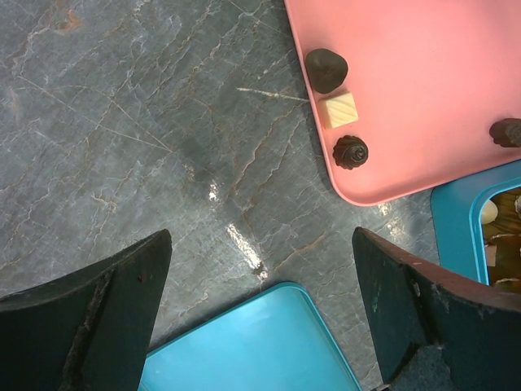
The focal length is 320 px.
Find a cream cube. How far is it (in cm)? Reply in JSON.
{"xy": [337, 110], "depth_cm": 25.5}
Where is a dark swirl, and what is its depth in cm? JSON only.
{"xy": [350, 151], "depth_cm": 26.2}
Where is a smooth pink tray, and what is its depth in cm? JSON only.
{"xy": [435, 73], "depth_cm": 27.1}
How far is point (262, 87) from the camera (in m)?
0.263
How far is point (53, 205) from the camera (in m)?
0.268
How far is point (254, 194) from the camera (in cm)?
28.1
